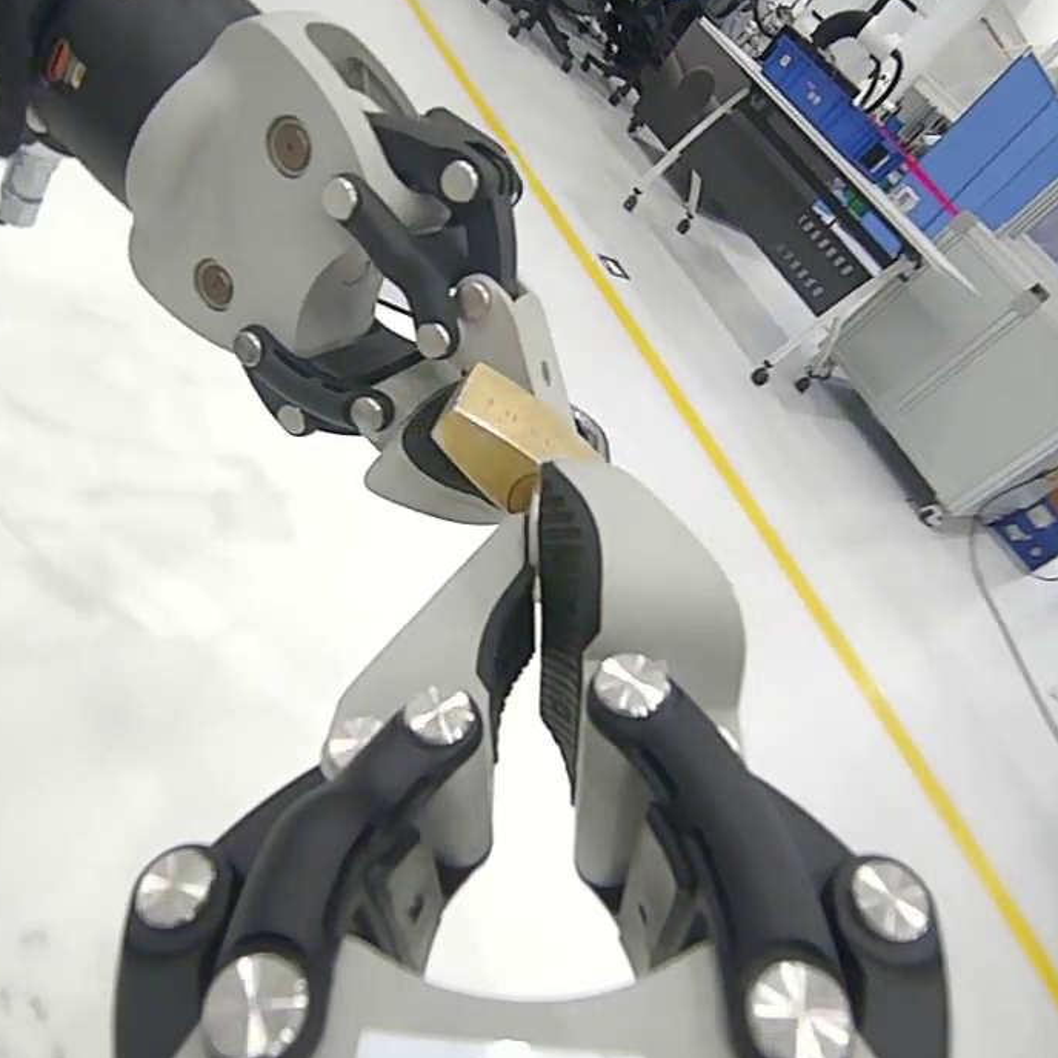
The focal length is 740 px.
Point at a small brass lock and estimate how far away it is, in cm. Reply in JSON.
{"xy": [505, 431], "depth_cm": 15.2}
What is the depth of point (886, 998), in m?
0.062
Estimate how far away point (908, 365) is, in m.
2.924
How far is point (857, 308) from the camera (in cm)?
276.6
